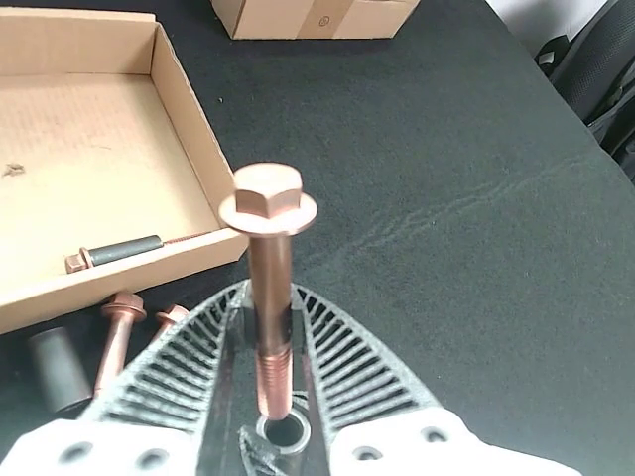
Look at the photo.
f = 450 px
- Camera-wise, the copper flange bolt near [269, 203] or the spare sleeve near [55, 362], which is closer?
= copper flange bolt
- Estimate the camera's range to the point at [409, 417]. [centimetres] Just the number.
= 8.1
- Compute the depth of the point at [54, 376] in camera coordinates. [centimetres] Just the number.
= 19.0
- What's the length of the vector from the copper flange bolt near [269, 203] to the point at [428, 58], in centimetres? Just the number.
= 47.3
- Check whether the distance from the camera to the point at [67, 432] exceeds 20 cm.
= No.
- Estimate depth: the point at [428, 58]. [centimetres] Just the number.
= 50.6
